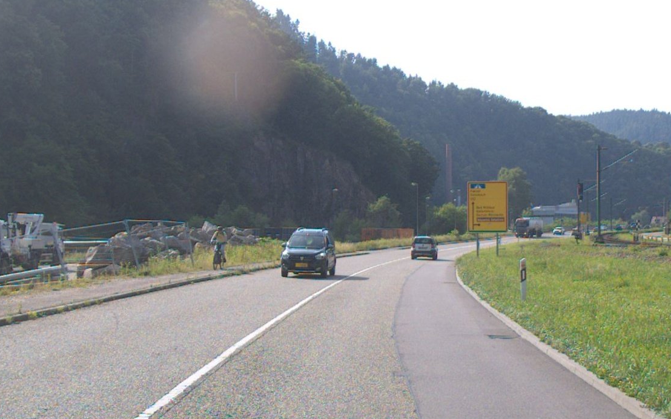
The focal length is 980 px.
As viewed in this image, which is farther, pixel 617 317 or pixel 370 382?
pixel 617 317

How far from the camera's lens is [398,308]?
73.9 ft

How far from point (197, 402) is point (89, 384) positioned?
173cm

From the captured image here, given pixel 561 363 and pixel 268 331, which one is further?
pixel 268 331

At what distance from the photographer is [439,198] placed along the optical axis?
6088 centimetres

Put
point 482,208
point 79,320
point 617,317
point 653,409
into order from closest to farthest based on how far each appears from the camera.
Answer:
point 653,409 → point 617,317 → point 79,320 → point 482,208

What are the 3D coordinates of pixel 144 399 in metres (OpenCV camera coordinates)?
(-1.83, 1.75, 9.49)

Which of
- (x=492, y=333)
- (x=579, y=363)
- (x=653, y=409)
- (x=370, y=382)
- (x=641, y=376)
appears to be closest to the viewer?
(x=653, y=409)

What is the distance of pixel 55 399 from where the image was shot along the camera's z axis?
9.46m

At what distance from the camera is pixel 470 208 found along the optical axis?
60.5m

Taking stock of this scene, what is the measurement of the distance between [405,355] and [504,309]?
720 centimetres

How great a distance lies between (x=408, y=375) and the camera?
11392 mm

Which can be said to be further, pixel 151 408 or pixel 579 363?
pixel 579 363

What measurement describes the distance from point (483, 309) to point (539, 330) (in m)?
6.68

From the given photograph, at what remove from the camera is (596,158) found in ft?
255

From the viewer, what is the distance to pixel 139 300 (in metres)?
23.6

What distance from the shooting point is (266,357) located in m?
13.0

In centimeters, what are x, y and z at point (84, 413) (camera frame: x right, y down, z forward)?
(-221, 172, 871)

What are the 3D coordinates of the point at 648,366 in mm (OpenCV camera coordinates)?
(3275, 1562, 10026)

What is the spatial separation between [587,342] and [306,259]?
82.4ft

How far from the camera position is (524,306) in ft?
63.6

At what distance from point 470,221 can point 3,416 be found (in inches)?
2090

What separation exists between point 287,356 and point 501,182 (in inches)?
1900
